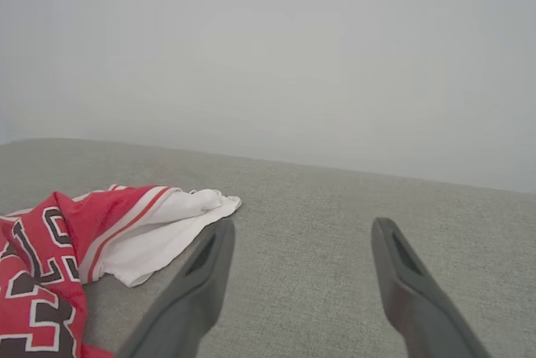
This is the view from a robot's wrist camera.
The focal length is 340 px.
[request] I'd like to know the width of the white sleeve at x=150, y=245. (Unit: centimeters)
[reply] roughly 4.3 cm
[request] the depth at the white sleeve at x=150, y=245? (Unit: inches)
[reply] roughly 12.0 in
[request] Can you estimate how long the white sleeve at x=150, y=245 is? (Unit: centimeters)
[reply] roughly 11.8 cm
